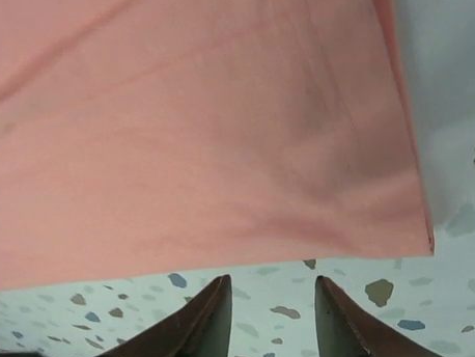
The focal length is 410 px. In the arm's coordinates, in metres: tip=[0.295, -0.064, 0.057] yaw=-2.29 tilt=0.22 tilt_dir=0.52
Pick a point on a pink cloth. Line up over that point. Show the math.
Pink cloth: at (135, 127)
Going straight down, the gripper lands at: (297, 193)
Gap right in the image ≈ -0.071 m
Gap up in the image ≈ 0.027 m
Image right, in the arm's axes = (cos(yaw), sin(yaw)) = (cos(-2.29), sin(-2.29)) = (-0.659, -0.752)
Image up, in the arm's axes = (-sin(yaw), cos(yaw)) = (0.752, -0.659)
Move = gap right × image right + gap up × image up = -0.071 × (-0.659, -0.752) + 0.027 × (0.752, -0.659) = (0.067, 0.036) m
Target = tip + move = (0.295, -0.064) + (0.067, 0.036) = (0.362, -0.028) m
Distance to move = √(0.067² + 0.036²) = 0.076 m
Already lined up (within 0.02 m)? 0.076 ≥ 0.02, so no
